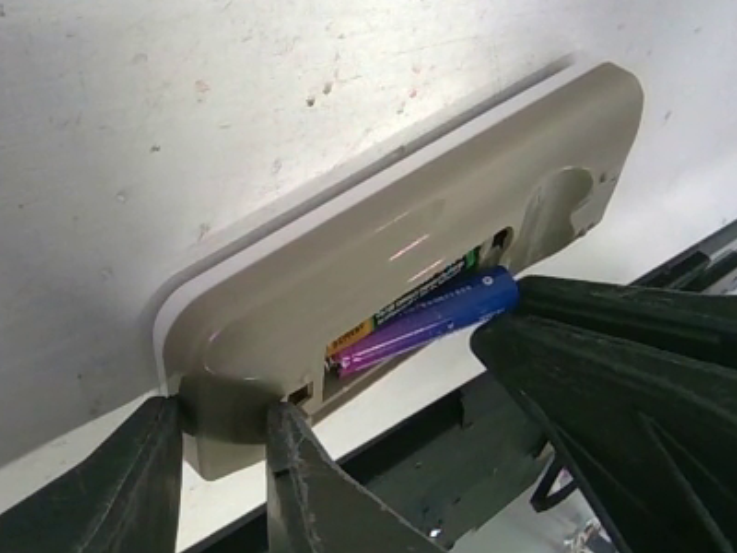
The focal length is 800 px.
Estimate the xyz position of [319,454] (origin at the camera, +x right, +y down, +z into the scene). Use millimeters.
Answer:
(-7, 25, 110)

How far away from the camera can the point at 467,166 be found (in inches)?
6.45

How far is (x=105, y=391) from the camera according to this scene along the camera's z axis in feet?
0.467

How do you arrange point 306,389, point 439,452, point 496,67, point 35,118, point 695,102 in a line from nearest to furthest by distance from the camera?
point 35,118
point 306,389
point 496,67
point 695,102
point 439,452

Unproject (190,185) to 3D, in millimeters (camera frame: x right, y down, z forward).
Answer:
(-29, -15, 129)

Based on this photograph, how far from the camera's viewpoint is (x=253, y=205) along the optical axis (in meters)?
0.144

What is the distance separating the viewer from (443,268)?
6.59 inches

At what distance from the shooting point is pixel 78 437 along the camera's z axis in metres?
0.144

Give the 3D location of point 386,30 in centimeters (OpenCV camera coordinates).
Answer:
(0.2, -4.3, 14.4)

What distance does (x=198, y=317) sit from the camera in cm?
13.3

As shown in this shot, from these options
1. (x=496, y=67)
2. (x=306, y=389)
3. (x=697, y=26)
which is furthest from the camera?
(x=697, y=26)

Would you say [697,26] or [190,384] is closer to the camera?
[190,384]

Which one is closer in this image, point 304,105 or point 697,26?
point 304,105

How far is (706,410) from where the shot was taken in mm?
152

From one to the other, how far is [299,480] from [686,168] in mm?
277

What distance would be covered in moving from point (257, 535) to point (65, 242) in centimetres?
16.1

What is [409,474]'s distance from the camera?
314 mm

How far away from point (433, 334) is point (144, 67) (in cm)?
8.7

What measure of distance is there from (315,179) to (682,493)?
0.095 meters

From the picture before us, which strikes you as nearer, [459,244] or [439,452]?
[459,244]

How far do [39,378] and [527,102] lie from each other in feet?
0.383

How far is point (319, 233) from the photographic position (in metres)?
0.147

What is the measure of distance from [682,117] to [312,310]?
196 millimetres
